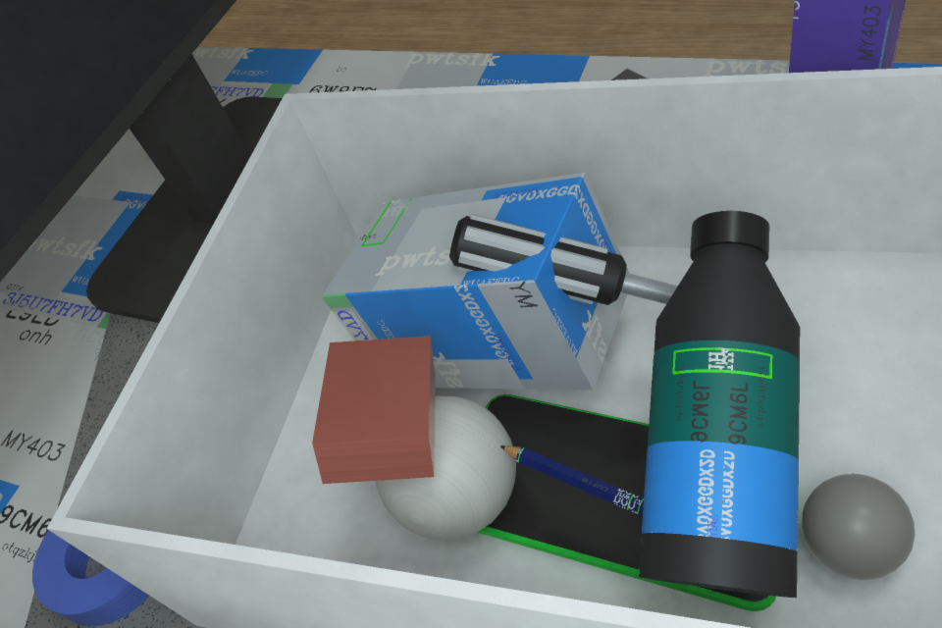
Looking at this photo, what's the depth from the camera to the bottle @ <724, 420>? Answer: 28.2 centimetres.
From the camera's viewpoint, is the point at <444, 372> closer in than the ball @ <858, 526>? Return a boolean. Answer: False
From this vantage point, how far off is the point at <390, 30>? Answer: 190.0 centimetres.
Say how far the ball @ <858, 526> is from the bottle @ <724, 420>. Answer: 9.2 centimetres.
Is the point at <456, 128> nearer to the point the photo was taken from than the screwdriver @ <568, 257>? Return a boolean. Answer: False
